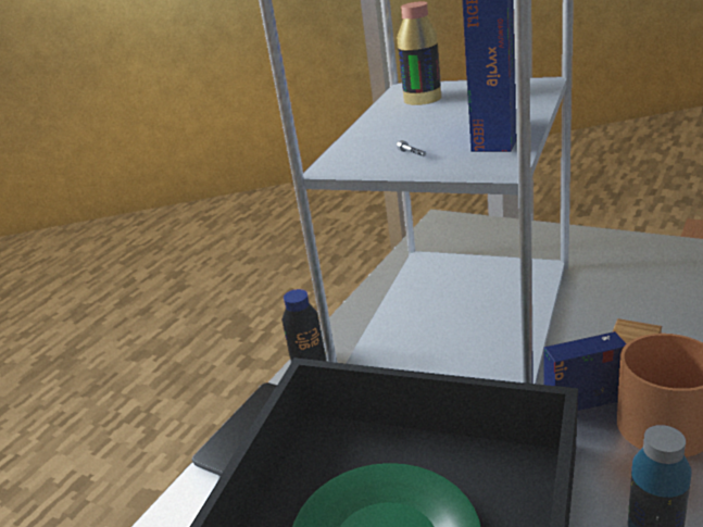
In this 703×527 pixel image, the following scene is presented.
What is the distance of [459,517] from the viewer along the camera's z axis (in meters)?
0.647

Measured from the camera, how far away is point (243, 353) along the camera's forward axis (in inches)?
91.83

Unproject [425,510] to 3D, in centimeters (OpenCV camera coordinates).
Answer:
(6.9, 23.2, 66.8)

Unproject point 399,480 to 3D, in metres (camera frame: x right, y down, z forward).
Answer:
(0.046, 0.213, 0.694)

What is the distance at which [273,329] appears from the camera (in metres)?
2.433

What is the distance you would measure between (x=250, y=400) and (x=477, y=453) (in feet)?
0.902

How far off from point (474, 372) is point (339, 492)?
22.9cm

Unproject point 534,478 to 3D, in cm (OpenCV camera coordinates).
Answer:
(17.6, 20.8, 69.2)

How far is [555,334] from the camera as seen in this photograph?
35.02 inches

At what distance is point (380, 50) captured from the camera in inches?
85.46

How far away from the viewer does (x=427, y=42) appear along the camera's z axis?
0.836 metres

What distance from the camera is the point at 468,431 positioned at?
0.749 metres

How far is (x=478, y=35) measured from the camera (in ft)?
2.152

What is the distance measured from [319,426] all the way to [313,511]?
13.3 centimetres

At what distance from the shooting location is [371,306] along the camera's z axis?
0.998m
